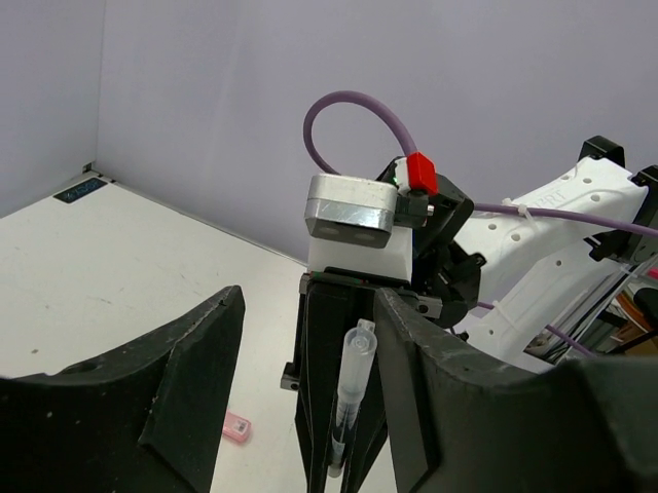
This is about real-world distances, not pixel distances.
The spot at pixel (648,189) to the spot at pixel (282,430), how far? Roughly 472 mm
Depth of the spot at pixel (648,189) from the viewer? Roughly 359 mm
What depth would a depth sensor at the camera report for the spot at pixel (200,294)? Roughly 652 mm
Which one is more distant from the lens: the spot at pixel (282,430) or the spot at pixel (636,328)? The spot at pixel (636,328)
